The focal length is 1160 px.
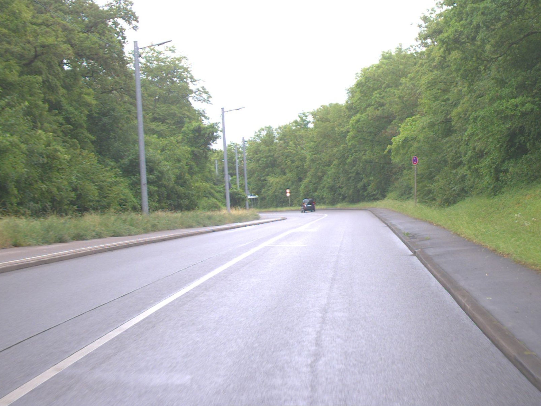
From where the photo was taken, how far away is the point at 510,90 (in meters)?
44.8

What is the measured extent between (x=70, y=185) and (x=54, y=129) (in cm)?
498

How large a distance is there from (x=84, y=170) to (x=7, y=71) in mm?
6059

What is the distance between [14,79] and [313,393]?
4321 centimetres

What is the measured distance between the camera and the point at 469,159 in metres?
65.2

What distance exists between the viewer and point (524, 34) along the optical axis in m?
48.1

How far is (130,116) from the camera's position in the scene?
234 feet

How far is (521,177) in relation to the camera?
49.0 metres

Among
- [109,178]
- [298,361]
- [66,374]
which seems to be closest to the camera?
[66,374]

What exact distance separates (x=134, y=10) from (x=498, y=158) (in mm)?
29952

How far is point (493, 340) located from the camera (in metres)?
11.0

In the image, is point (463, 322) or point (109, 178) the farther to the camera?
point (109, 178)

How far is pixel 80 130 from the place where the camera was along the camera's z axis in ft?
220

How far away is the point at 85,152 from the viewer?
56.7 meters

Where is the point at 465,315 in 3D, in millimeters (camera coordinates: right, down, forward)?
(2246, 1280, 13286)

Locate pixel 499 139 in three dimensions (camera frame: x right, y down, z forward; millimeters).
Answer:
(9741, -2658, 49057)

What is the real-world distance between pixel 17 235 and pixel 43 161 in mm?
13409

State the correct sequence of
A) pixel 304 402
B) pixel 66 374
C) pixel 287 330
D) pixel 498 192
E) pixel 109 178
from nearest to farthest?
pixel 304 402 < pixel 66 374 < pixel 287 330 < pixel 498 192 < pixel 109 178

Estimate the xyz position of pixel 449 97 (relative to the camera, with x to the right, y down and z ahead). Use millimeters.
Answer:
(10344, -6056, 66752)

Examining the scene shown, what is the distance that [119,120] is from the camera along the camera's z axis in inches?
2763

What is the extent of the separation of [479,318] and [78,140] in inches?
1906

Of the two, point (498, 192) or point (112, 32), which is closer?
point (498, 192)

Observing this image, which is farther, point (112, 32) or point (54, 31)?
point (112, 32)
